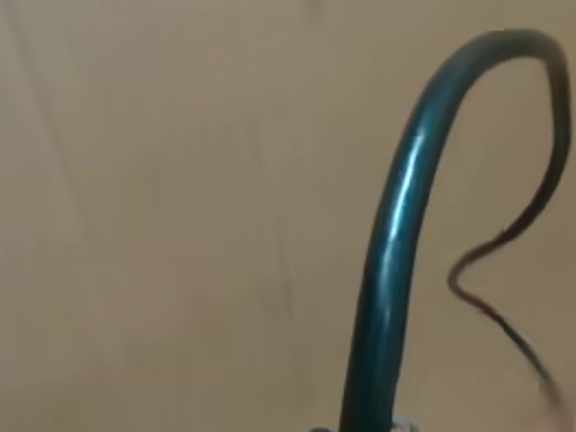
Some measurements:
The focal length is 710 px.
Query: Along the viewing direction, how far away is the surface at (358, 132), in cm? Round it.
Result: The surface at (358, 132) sits about 53 cm away.
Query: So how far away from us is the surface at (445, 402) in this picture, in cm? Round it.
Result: Estimated at 70 cm.
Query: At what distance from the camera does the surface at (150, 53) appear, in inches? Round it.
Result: About 18 in from the camera.
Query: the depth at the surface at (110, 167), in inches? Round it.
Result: It's 19 in away.
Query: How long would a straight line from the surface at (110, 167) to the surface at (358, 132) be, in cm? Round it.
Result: It comes to 18 cm.
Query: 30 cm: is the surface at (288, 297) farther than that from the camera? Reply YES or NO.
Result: YES
